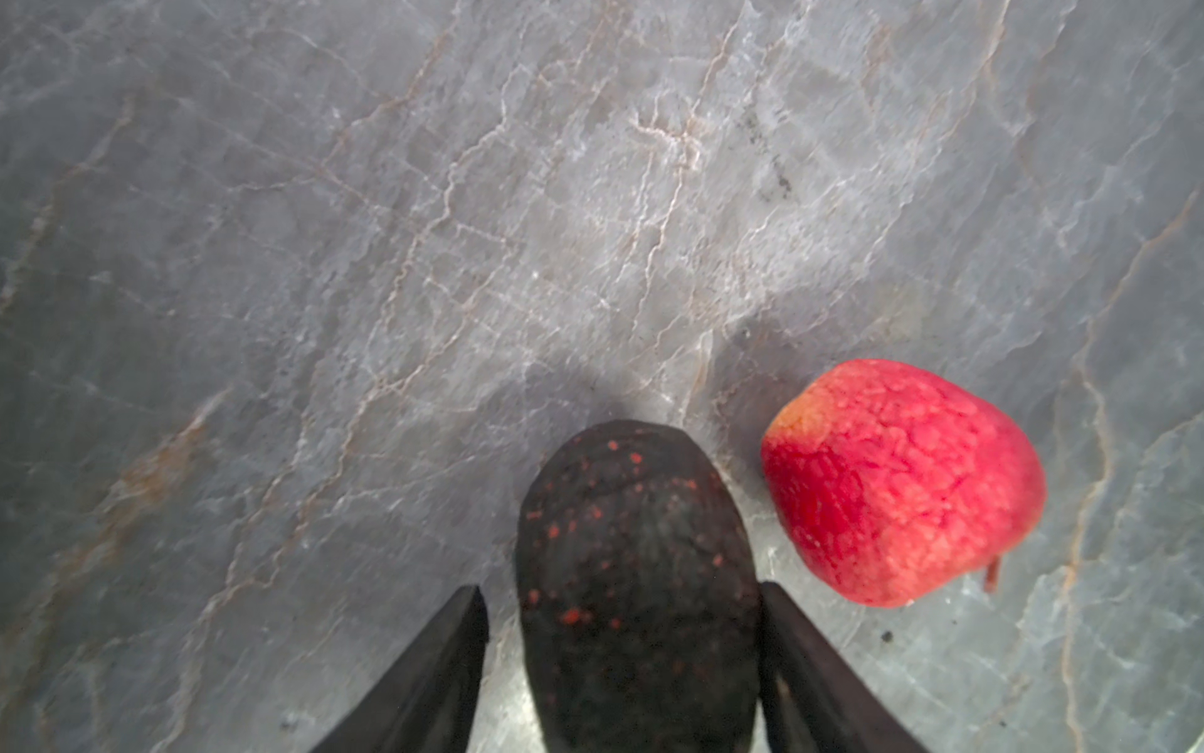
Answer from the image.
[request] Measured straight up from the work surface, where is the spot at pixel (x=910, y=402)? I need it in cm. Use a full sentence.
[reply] Measured up from the work surface, the spot at pixel (x=910, y=402) is at 4.2 centimetres.
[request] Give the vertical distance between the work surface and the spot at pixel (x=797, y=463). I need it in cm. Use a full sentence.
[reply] The spot at pixel (x=797, y=463) is 3.0 centimetres above the work surface.
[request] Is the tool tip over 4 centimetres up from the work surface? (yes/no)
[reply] no
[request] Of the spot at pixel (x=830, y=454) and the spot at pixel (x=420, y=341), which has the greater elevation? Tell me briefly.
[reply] The one that's higher is the spot at pixel (x=830, y=454).
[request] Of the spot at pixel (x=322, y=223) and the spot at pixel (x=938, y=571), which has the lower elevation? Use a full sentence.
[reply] Of the spot at pixel (x=322, y=223) and the spot at pixel (x=938, y=571), the spot at pixel (x=322, y=223) is lower.
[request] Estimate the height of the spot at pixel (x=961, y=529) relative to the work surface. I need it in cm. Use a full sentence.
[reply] Measured up from the work surface, the spot at pixel (x=961, y=529) is at 5.2 centimetres.
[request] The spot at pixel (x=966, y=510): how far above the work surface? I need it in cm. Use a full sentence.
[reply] The spot at pixel (x=966, y=510) is 5.2 centimetres above the work surface.
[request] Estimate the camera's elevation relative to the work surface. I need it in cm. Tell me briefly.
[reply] The camera is 11.8 centimetres above the work surface.
